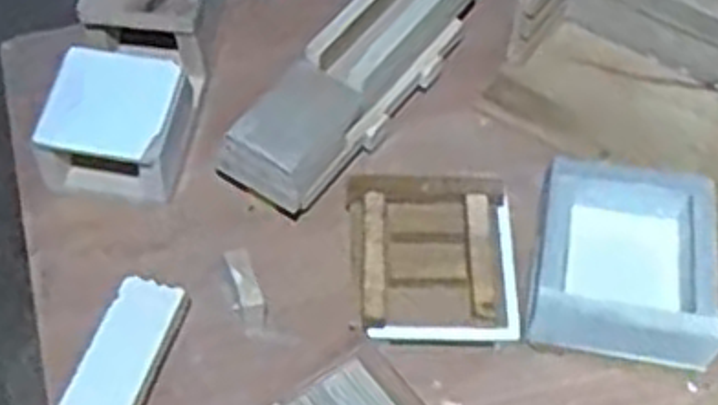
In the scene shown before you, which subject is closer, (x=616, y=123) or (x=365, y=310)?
(x=365, y=310)

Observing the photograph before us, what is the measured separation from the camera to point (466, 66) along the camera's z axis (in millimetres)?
1019

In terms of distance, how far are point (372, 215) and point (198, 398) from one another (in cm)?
19.1

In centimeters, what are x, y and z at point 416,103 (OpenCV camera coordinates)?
(5.1, -8.8, 98.4)

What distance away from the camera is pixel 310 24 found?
1.010 metres

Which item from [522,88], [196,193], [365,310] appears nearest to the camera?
[365,310]

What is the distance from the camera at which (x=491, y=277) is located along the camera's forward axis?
0.833 m

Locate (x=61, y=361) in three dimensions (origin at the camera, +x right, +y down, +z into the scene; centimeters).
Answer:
(-22.4, 12.0, 81.4)

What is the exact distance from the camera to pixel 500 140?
3.171 feet

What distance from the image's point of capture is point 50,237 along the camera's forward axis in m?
0.873

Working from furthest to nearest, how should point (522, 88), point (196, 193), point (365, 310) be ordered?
point (522, 88) > point (196, 193) > point (365, 310)

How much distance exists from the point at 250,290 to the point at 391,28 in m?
0.252

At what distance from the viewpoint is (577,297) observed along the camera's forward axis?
0.811 meters

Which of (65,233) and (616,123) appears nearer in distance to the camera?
(65,233)

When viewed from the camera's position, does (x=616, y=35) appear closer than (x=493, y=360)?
No

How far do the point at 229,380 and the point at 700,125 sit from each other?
46.3 cm

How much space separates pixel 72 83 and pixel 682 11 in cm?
52.0

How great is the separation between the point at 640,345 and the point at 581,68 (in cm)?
29.3

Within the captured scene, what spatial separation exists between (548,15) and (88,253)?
463mm

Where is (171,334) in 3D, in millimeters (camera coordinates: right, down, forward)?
(-140, 98, 811)

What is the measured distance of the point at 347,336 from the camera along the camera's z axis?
821 millimetres

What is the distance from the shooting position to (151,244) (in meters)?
0.872

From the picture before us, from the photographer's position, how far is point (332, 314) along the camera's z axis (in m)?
0.839
